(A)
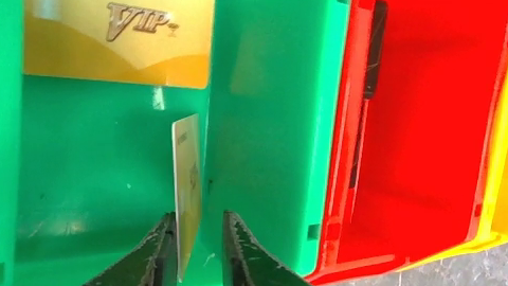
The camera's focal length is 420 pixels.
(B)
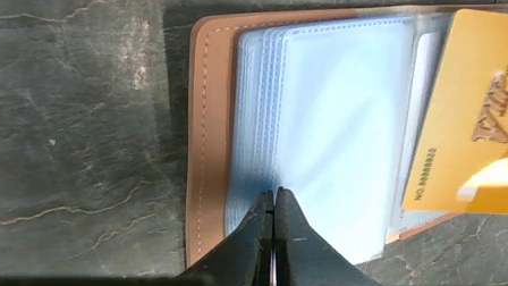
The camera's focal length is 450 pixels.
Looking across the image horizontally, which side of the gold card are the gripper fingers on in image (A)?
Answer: right
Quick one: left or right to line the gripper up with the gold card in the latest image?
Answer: right
